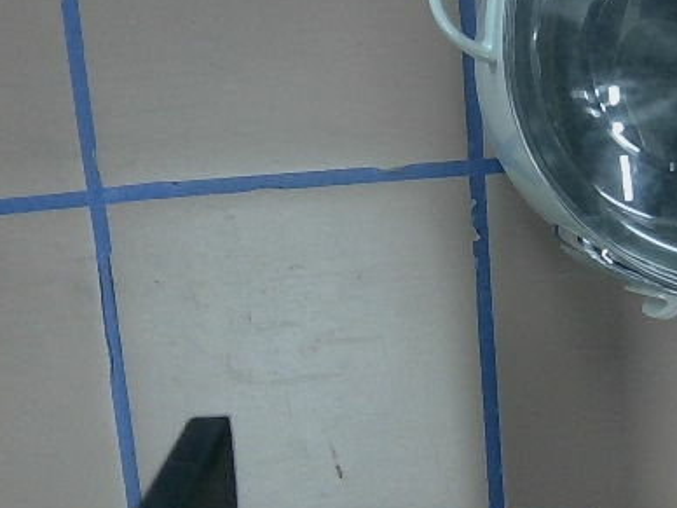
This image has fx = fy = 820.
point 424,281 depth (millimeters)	515
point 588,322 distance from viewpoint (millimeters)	508
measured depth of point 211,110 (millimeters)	511
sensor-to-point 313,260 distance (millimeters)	520
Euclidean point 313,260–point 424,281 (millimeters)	72
